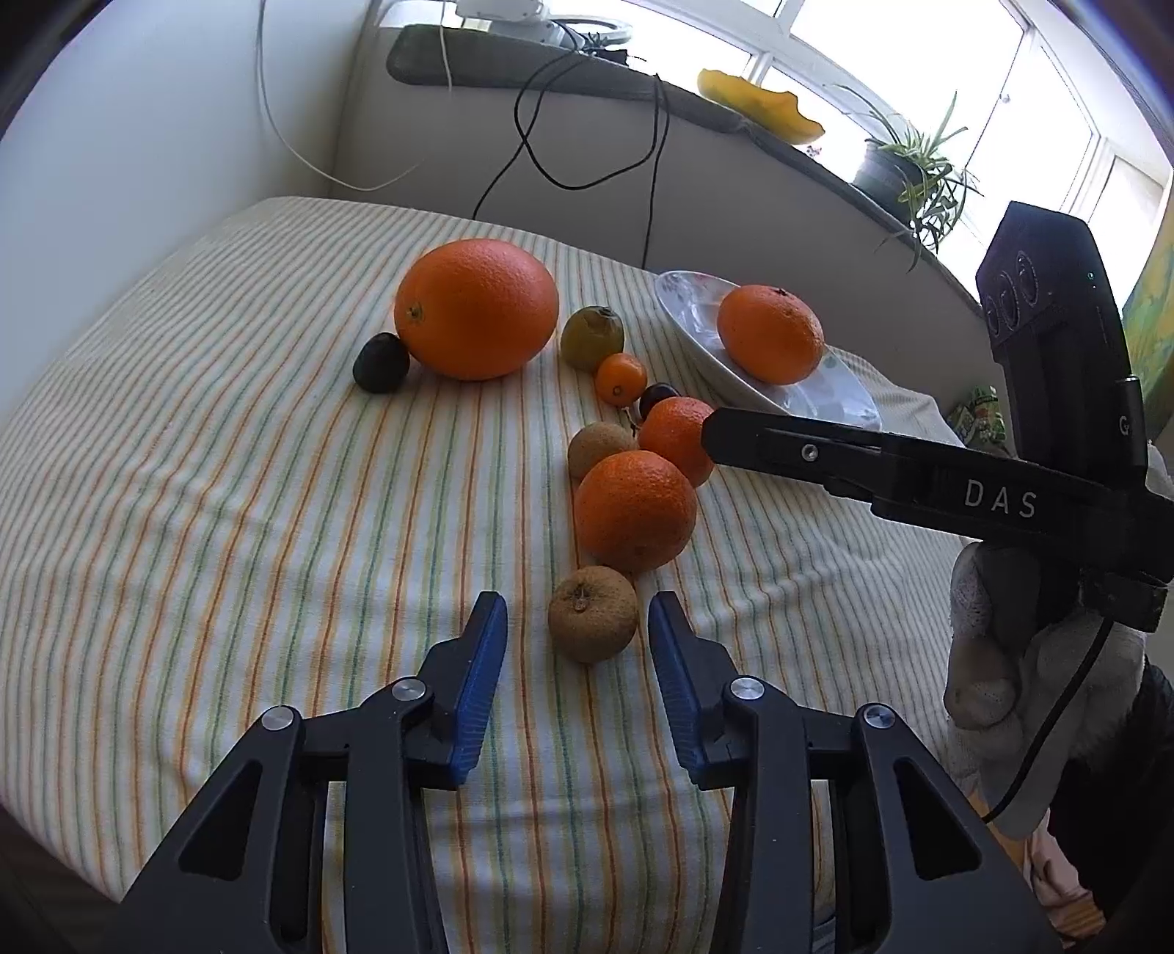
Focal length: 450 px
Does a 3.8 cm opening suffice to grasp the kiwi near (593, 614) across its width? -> Yes
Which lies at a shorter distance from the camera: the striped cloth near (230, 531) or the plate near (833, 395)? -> striped cloth
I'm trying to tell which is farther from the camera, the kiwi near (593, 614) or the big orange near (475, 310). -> big orange
